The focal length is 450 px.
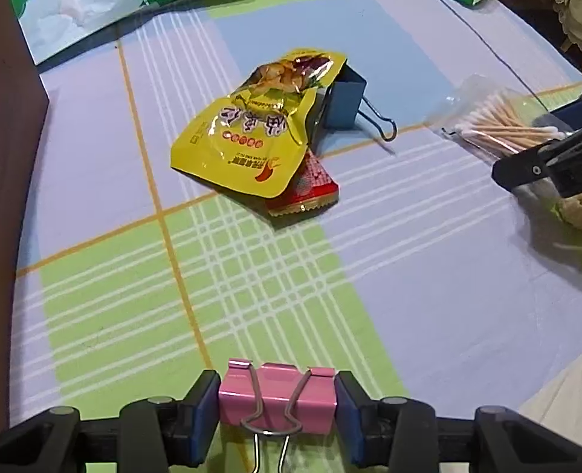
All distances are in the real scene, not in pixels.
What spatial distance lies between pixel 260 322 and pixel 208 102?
0.492 feet

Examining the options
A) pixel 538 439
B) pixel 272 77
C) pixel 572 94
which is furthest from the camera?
pixel 572 94

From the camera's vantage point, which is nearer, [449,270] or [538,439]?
[538,439]

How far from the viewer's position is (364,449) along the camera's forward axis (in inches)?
3.88

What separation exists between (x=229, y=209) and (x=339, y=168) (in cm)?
6.8

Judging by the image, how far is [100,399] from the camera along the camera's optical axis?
0.18m

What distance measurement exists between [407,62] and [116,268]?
0.25 meters

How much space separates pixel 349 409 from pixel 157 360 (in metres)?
0.10

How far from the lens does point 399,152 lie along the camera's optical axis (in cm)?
26.5

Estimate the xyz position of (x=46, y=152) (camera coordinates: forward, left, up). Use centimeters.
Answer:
(24.9, 15.2, 5.5)

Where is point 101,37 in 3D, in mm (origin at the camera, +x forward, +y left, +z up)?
(312, 149, 161)

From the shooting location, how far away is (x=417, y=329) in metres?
0.21

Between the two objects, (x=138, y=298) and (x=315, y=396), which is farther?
(x=138, y=298)

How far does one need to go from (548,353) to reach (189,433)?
19.2cm

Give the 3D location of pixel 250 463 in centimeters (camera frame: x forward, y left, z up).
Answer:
(17.0, 1.7, -9.4)

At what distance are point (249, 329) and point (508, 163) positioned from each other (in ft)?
0.58

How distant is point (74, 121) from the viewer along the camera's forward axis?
26.3 cm

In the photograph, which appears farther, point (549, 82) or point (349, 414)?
point (549, 82)

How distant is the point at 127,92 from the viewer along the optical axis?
279mm

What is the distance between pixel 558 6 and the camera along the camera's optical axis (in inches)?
60.18

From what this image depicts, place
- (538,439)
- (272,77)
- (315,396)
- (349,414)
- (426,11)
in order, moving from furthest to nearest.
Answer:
(426,11) → (272,77) → (315,396) → (349,414) → (538,439)

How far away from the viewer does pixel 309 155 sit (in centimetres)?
23.5

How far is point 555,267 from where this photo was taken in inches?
9.11
